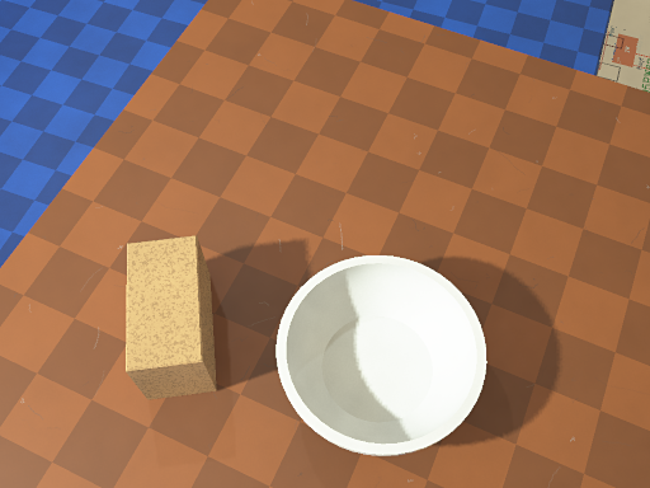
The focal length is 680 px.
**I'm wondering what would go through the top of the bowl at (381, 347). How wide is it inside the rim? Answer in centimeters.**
approximately 9.6 cm

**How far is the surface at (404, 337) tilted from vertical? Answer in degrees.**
approximately 90 deg

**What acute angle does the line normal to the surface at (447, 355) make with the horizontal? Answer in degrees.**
approximately 44 deg

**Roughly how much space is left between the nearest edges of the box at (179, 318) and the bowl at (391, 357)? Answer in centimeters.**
approximately 3.5 cm

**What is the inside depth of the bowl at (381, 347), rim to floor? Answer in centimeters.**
approximately 3.0 cm

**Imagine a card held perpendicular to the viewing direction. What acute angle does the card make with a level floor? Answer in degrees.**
approximately 30 deg

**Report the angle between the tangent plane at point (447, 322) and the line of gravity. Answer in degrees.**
approximately 32 deg

